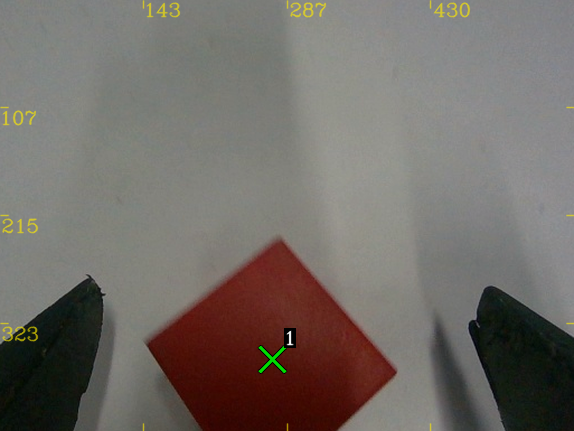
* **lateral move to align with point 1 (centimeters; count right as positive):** -0.4
